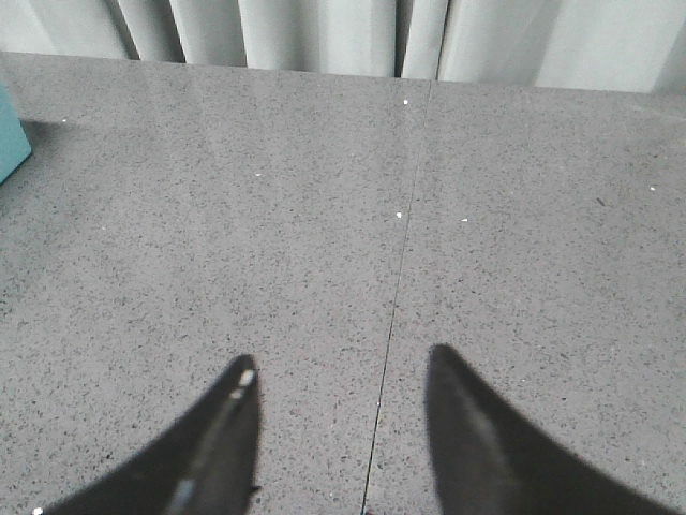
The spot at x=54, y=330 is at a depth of 41 cm.
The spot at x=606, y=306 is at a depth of 40 cm.
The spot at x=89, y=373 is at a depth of 38 cm.
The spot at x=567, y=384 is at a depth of 36 cm.
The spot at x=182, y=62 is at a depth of 72 cm.
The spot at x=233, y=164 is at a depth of 54 cm.
